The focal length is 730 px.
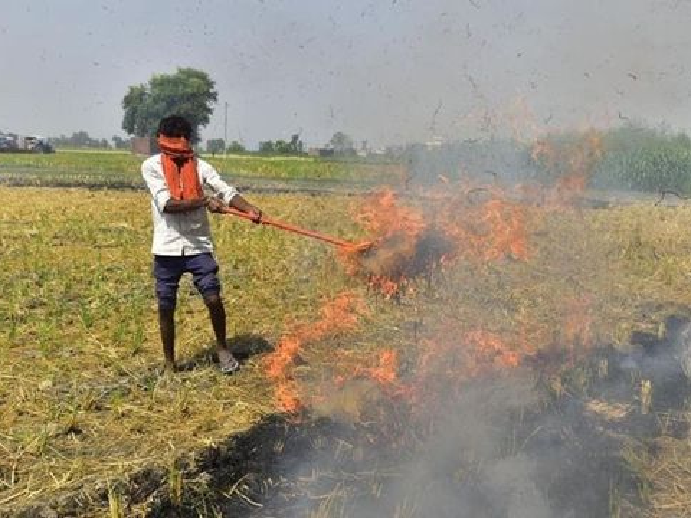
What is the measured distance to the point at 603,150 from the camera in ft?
24.1

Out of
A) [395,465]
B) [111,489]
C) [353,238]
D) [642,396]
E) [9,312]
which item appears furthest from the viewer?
[353,238]

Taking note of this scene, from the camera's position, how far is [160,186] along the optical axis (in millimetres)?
4828

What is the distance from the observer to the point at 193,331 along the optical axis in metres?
6.03

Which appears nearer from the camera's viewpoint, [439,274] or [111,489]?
[111,489]

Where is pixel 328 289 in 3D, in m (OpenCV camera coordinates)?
(-0.17, 0.31, 7.31)

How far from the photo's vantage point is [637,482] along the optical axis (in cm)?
405

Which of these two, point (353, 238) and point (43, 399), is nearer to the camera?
point (43, 399)

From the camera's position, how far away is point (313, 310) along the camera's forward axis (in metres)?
6.78

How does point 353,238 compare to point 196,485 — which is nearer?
point 196,485

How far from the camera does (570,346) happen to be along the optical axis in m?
5.92

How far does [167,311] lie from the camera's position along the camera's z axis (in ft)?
16.4

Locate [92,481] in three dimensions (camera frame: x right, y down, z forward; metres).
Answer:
(-1.21, 1.07, 3.48)

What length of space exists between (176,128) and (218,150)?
57604 mm

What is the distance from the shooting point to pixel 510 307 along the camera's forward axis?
705 cm

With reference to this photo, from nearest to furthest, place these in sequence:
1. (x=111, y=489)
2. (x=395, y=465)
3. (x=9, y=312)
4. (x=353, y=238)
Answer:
(x=111, y=489) < (x=395, y=465) < (x=9, y=312) < (x=353, y=238)

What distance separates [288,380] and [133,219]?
328 inches

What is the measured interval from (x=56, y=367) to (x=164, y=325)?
2.69ft

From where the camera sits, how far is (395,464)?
13.7 ft

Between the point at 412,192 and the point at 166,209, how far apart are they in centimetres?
316

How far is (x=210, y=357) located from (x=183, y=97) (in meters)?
42.8

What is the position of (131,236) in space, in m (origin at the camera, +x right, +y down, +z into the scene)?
(-3.12, -0.33, 10.55)

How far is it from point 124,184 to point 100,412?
60.7 feet
